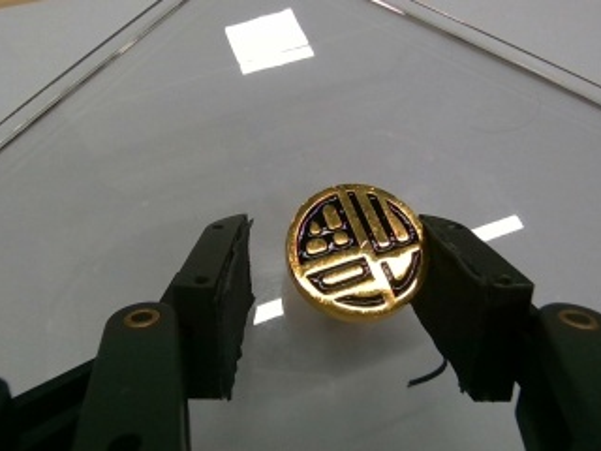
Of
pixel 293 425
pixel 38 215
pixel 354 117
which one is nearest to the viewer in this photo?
pixel 293 425

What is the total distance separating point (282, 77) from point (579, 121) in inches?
4.74

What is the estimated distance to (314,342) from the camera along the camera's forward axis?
12.3 centimetres

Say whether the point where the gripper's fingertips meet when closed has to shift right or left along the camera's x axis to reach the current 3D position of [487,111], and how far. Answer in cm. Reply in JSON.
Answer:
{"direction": "right", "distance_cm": 6.6}

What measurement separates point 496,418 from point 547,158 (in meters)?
0.096

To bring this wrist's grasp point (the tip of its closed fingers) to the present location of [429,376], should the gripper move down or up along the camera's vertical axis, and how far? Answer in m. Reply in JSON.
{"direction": "down", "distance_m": 0.037}

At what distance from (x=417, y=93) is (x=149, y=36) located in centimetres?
11.6

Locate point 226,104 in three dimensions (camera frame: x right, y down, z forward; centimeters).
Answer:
(-3.0, -4.8, 16.2)

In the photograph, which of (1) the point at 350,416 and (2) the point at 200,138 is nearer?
(1) the point at 350,416

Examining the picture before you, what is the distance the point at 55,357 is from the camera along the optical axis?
0.389ft

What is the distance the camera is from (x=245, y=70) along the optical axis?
0.557ft

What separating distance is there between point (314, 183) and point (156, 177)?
5.7 cm

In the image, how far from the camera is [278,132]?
158 millimetres

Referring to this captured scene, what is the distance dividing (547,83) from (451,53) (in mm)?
41

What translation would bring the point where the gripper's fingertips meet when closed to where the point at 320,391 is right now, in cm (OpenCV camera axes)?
(-0.3, 4.0, 0.3)

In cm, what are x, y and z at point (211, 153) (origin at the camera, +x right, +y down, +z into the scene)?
(-3.3, -2.7, 15.2)

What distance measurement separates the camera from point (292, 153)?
0.154 meters

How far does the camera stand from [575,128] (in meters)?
0.160

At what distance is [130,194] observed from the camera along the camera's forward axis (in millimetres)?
143

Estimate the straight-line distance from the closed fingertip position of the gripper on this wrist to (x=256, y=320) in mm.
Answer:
33

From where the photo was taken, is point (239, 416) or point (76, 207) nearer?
point (239, 416)

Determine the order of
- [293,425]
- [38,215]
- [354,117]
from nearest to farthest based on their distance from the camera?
[293,425] → [38,215] → [354,117]

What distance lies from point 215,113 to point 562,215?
0.133 metres

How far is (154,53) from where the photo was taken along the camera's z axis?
171mm

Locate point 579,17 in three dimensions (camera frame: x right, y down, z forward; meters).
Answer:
(0.129, -0.096, 0.189)

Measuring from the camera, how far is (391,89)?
168mm

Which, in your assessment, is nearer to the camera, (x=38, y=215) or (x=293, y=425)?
(x=293, y=425)
